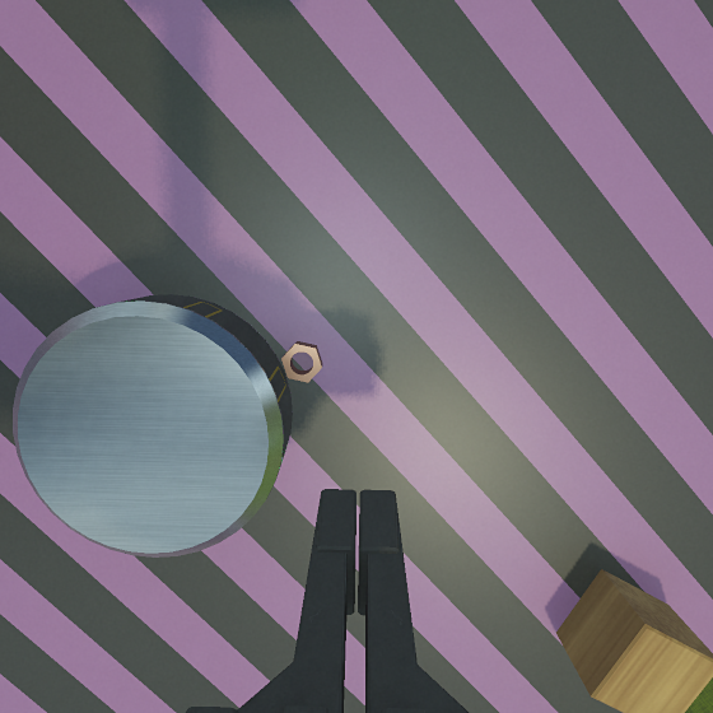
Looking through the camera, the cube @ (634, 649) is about 17.9 cm away.
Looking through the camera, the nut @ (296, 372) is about 18.7 cm away.
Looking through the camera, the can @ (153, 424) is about 15.9 cm away.
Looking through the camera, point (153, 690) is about 21.8 cm away.
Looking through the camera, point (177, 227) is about 18.2 cm away.
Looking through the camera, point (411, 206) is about 18.2 cm away.
